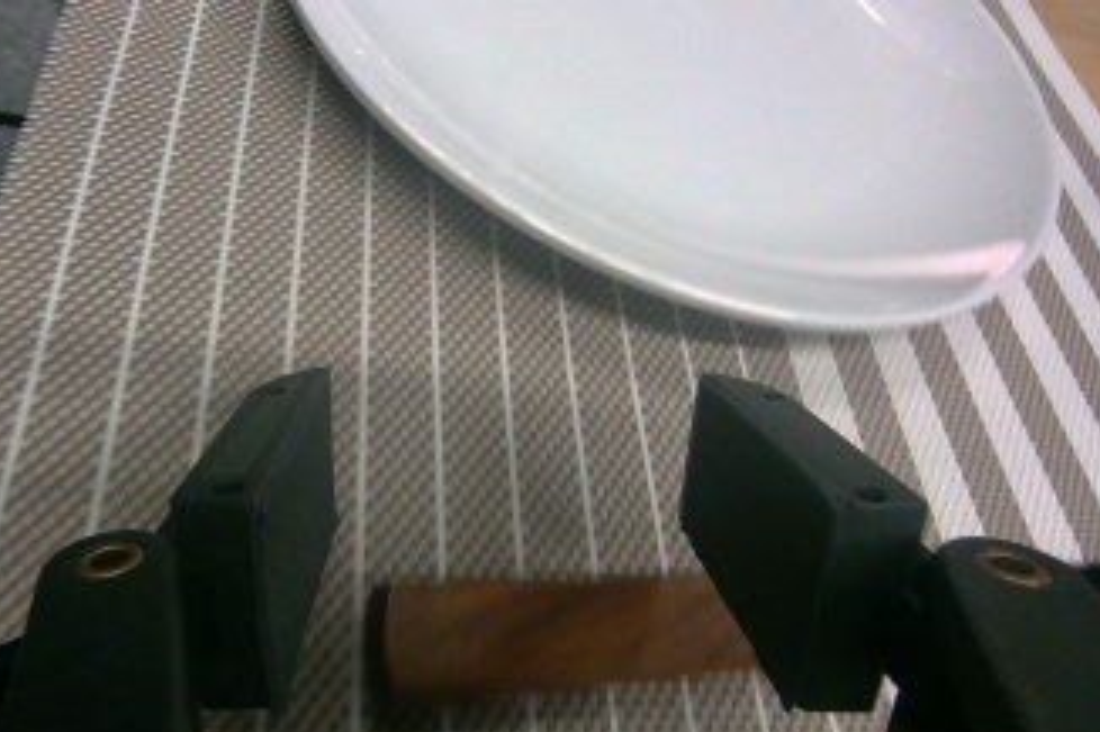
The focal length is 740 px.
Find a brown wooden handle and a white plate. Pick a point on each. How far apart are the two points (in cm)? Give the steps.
Brown wooden handle: pixel (558, 629), depth: about 10.0 cm
White plate: pixel (747, 153), depth: about 17.7 cm
Gap across the image: about 10.8 cm
Depth gap = 17.7 - 10.0 = 7.7 cm
Total distance = sqrt(gap across the image^2 + depth gap^2) = sqrt(10.8^2 + 7.7^2) = 13.3 cm
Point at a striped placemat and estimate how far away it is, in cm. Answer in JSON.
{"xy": [241, 305], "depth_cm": 12.6}
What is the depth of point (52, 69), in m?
0.140
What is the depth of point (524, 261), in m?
0.147
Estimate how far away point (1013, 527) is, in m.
0.145
